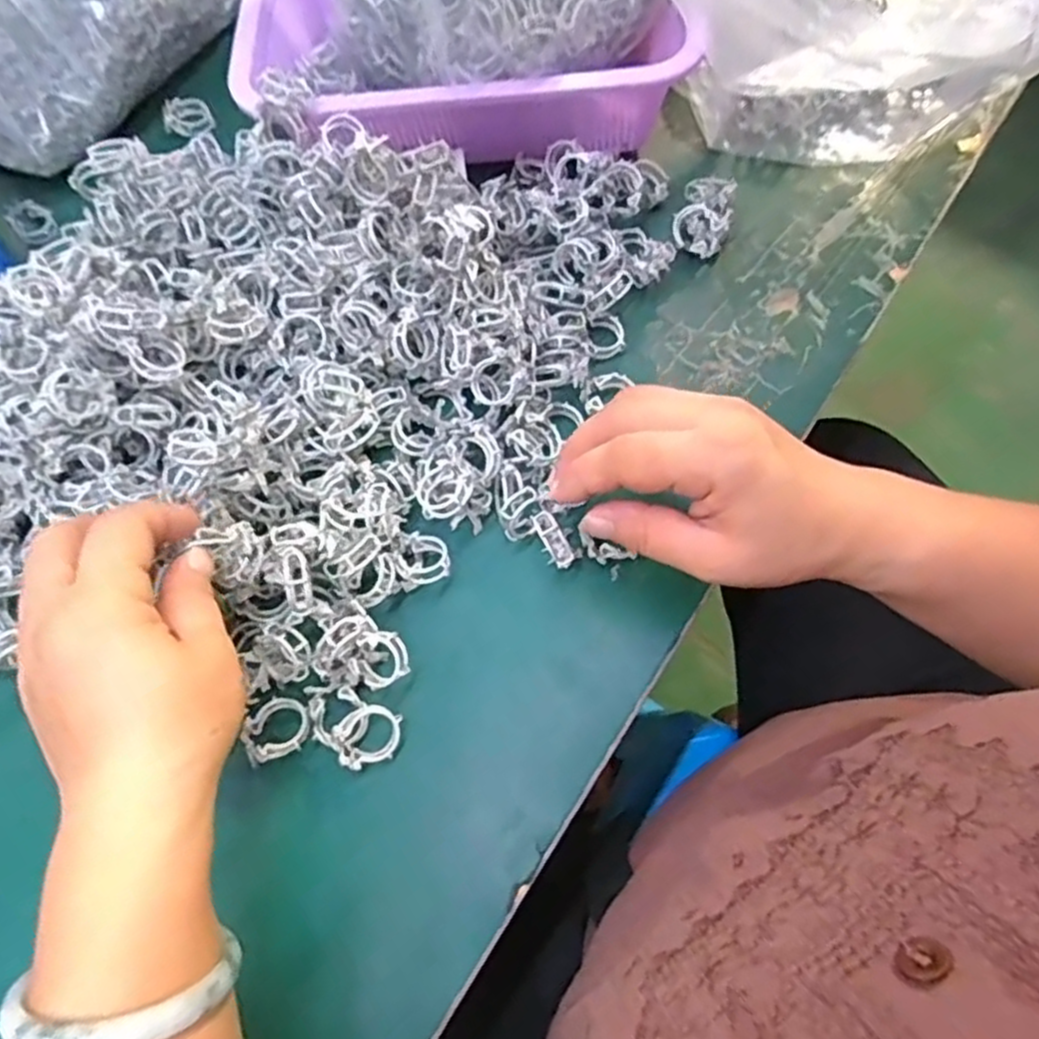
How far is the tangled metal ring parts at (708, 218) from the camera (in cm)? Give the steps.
Endpoints: (721, 177), (691, 254)
Real span ≈ 4.8 cm
Span in pixels = √((721 − 691)² + (254 − 177)²) = 83 px
Focal length ≈ 700 px
Depth = focal length × real span / span in pixels = 700 × 4.8 / 83 = 40.5 cm
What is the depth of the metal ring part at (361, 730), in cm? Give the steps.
Endpoints: (332, 735), (401, 735)
Real span ≈ 3.1 cm
Span in pixels = 401 − 332 = 69 px
Depth = focal length × real span / span in pixels = 700 × 3.1 / 69 = 31.4 cm
